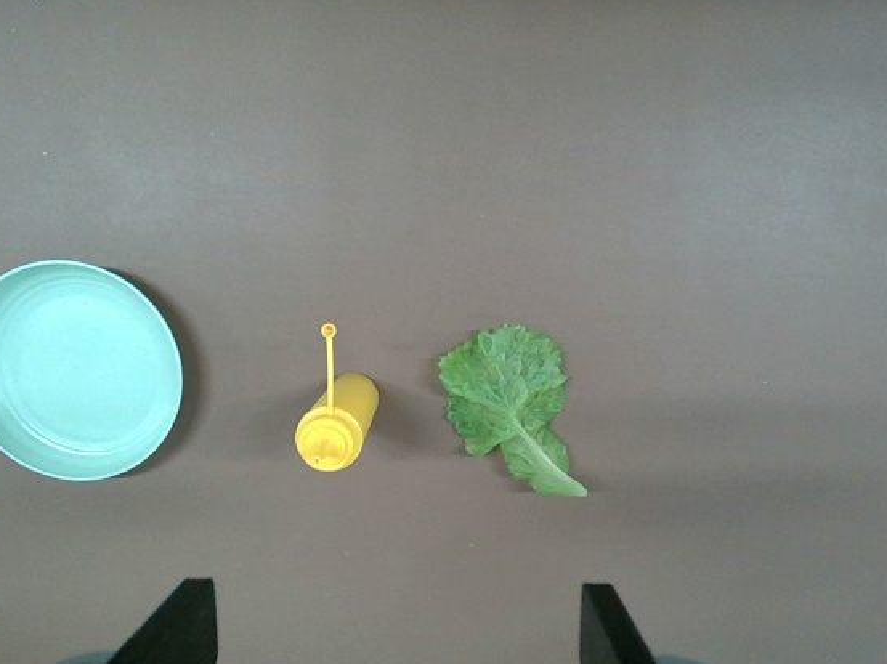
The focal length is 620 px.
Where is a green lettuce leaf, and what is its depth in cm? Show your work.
Pixel: (502, 377)
Endpoints: (495, 329), (521, 479)
Size in the image = √((521 - 495)² + (479 - 329)²) = 152 px
True size ≈ 13.9 cm
Distance = focal length × true size / size in the image = 620 × 13.9 / 152 = 56.7 cm
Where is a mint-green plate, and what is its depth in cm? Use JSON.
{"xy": [68, 360], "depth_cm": 56.2}
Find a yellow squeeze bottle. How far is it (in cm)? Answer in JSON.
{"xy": [332, 432], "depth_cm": 42.3}
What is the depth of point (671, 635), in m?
0.613
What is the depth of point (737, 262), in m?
0.553
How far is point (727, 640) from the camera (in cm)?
61.4
